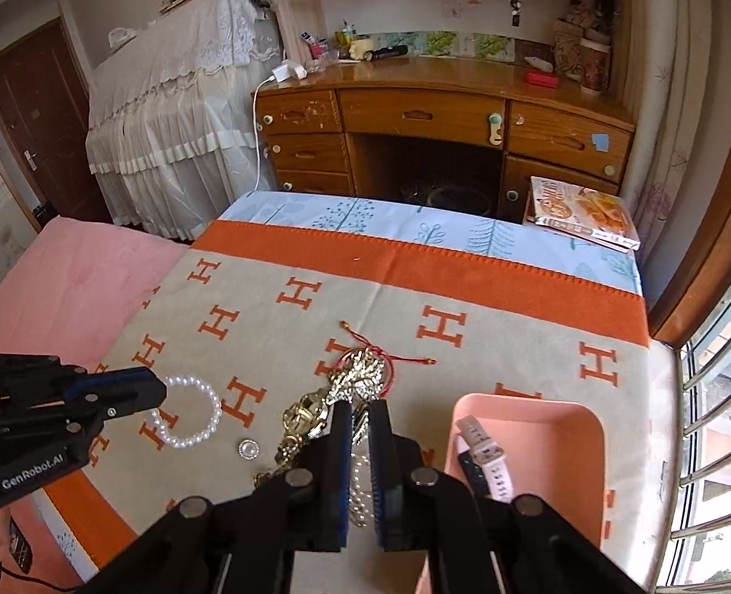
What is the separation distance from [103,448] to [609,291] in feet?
2.104

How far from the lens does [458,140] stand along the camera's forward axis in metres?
0.849

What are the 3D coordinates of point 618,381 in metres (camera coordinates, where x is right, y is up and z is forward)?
(0.254, -0.079, 0.266)

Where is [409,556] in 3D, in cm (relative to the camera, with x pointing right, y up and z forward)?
(3.5, -19.7, 20.4)

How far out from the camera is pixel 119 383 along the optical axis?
0.144 meters

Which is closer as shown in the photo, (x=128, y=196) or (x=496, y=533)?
(x=496, y=533)

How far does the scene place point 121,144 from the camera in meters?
1.306

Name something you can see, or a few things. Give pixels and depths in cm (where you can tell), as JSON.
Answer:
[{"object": "ornament", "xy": [323, 411]}, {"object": "small round pearl brooch", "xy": [248, 448], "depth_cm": 28.1}, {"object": "white watch", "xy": [488, 458], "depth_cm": 19.7}, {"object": "tray", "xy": [588, 427], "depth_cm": 21.8}, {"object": "pearl bracelet", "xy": [192, 411]}]

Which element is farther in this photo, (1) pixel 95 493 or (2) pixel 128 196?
(2) pixel 128 196

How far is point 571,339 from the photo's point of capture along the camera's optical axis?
30.7 centimetres

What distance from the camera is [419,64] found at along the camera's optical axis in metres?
0.957

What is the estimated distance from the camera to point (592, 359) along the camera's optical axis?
28.7cm

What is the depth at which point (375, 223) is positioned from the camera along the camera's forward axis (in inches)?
18.73

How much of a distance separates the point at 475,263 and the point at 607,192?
66.3cm

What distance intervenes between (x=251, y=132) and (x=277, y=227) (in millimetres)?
910

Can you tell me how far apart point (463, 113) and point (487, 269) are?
0.615m

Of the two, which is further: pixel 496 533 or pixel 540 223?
pixel 540 223

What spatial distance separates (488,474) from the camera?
193 millimetres
